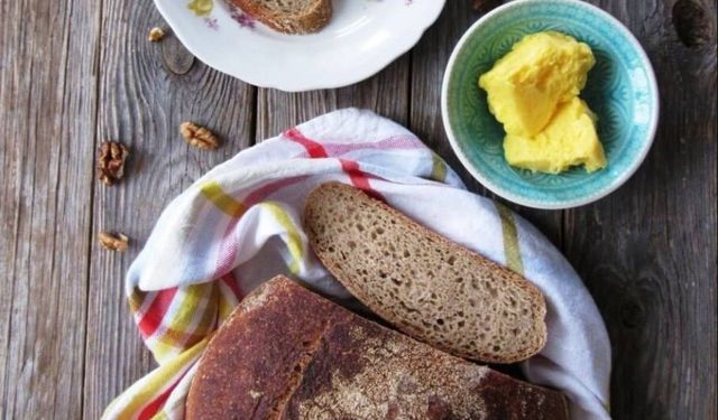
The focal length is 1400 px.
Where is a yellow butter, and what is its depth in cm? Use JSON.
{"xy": [544, 103], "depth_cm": 81.3}
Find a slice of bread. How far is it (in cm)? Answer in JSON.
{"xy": [423, 279], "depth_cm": 83.8}
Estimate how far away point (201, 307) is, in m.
0.860
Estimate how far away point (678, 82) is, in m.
0.870
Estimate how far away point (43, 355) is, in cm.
89.5
